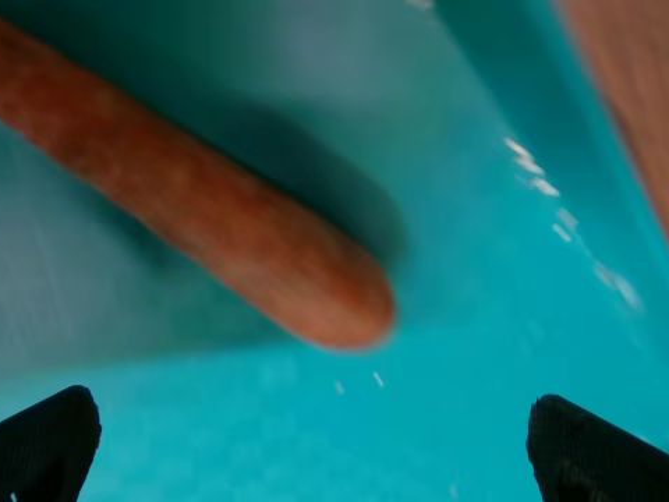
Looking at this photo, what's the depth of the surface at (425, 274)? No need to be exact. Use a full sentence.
The z-distance from the camera to the surface at (425, 274) is 142 mm.
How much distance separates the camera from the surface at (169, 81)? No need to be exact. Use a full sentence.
In camera coordinates, the surface at (169, 81) has a depth of 94 mm.
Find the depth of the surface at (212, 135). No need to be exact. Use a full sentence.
The distance from the camera to the surface at (212, 135) is 102 mm.
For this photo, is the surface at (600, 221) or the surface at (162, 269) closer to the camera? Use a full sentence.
Comparing how far the surface at (600, 221) and the surface at (162, 269) are from the camera, the nearer is the surface at (162, 269).
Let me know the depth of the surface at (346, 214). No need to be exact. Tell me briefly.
The depth of the surface at (346, 214) is 123 mm.
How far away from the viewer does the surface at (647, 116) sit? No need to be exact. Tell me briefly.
The surface at (647, 116) sits 138 mm from the camera.
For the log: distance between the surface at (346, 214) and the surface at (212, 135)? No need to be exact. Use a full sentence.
The real-world distance between the surface at (346, 214) and the surface at (212, 135) is approximately 41 mm.
